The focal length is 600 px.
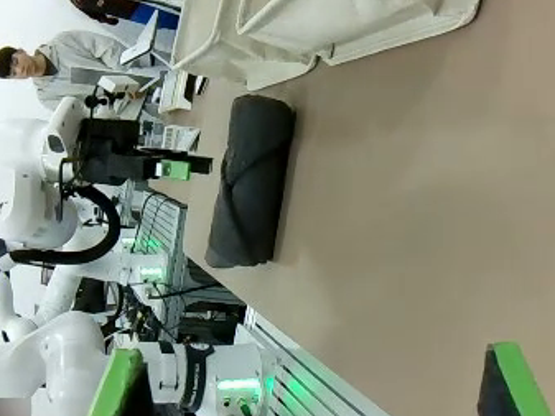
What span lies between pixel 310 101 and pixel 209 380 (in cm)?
58.5

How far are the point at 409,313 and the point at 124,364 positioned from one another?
36.1cm

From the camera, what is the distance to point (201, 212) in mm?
1115

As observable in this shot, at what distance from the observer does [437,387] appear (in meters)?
0.409

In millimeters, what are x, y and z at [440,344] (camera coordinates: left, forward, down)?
(-118, 416, 101)

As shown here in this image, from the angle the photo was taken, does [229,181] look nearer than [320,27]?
No

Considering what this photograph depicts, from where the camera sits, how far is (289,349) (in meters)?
1.003

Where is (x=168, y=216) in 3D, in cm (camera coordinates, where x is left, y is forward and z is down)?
(44.5, 240.2, 3.4)

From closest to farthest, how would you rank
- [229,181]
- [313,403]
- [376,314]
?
[376,314] < [229,181] < [313,403]

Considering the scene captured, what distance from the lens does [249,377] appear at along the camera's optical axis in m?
1.068

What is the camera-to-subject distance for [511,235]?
36.5 centimetres

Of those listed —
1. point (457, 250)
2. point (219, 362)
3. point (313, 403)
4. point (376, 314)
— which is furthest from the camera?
point (219, 362)

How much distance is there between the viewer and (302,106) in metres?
0.738

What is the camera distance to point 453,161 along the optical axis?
435 mm

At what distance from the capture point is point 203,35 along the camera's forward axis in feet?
3.007

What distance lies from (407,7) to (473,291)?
218 mm

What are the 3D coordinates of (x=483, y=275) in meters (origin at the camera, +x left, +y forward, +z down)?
(-0.139, 0.384, 0.046)

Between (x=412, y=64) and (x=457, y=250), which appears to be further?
(x=412, y=64)

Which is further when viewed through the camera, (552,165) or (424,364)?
(424,364)

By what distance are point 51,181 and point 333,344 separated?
0.456m

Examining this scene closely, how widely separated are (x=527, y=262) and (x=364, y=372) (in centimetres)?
20.7

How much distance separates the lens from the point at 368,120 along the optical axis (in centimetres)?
56.8

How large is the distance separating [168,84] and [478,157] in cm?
239.7
